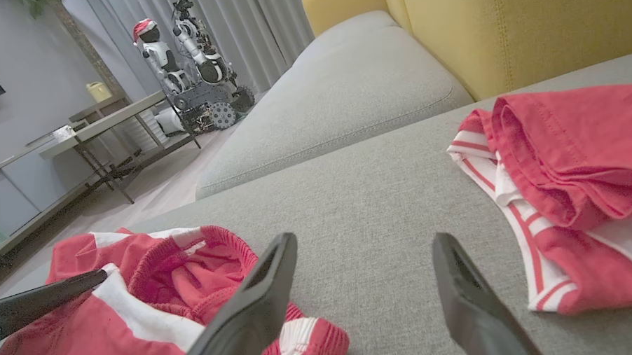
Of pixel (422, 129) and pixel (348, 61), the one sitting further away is pixel (348, 61).
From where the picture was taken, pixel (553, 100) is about 19 centimetres away.
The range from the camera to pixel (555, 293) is 13 centimetres.
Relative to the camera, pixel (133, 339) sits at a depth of 20 centimetres.
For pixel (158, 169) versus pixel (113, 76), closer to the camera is pixel (158, 169).
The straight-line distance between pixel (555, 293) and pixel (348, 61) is 94 centimetres.
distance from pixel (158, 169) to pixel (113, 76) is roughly 119 centimetres
